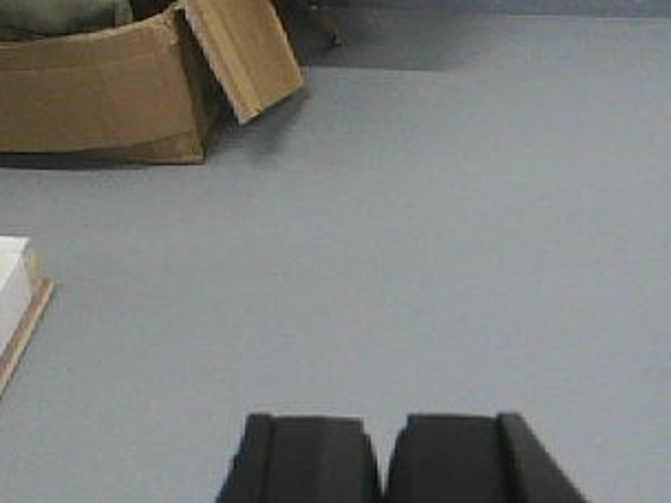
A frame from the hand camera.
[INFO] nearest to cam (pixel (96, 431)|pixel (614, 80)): pixel (96, 431)
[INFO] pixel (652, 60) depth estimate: 6.5 ft
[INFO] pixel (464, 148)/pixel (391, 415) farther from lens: pixel (464, 148)
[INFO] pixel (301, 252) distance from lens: 5.2 ft
